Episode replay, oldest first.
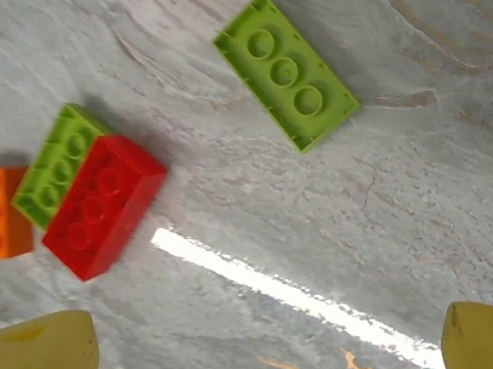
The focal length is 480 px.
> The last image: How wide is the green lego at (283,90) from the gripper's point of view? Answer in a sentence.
The width of the green lego at (283,90) is 0.032 m.
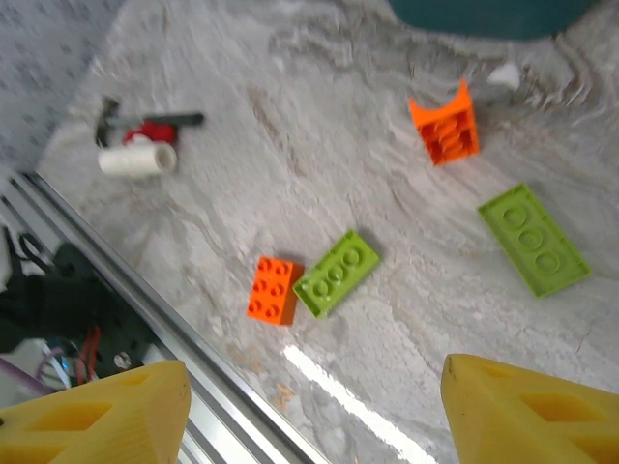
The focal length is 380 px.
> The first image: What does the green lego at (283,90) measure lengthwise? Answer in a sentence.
The estimated length of the green lego at (283,90) is 0.065 m.
